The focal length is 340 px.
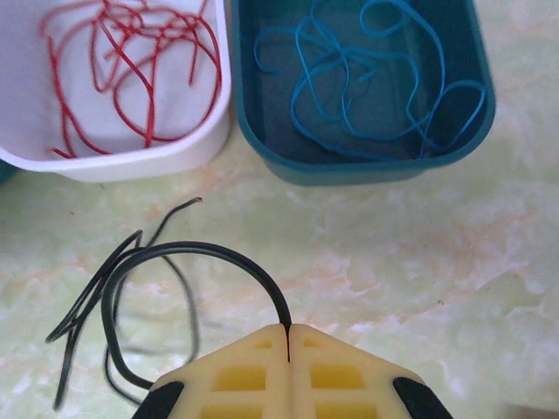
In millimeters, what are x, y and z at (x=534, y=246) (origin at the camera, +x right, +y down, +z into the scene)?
(192, 28, 256)

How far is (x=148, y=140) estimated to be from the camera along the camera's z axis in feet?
0.844

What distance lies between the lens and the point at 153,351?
240 millimetres

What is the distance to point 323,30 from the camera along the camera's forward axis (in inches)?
11.71

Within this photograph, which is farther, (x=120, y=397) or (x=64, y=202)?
(x=64, y=202)

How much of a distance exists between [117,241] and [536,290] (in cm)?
31.6

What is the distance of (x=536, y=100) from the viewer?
0.935 ft

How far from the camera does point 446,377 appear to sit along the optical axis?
234mm

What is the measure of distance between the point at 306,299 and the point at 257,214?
0.074 meters

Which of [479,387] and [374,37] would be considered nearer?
[479,387]

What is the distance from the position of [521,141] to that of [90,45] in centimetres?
37.6

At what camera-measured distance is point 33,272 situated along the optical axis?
253mm

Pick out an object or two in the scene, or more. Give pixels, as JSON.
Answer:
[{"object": "blue cable", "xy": [367, 83]}, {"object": "black cable", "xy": [179, 251]}]

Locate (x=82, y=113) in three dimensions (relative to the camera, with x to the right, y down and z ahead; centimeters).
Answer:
(-16.6, -8.0, 28.1)

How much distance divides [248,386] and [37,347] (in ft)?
0.803

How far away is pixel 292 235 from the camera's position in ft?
0.850

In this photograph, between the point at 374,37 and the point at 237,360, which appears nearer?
the point at 237,360

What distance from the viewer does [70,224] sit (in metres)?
0.262
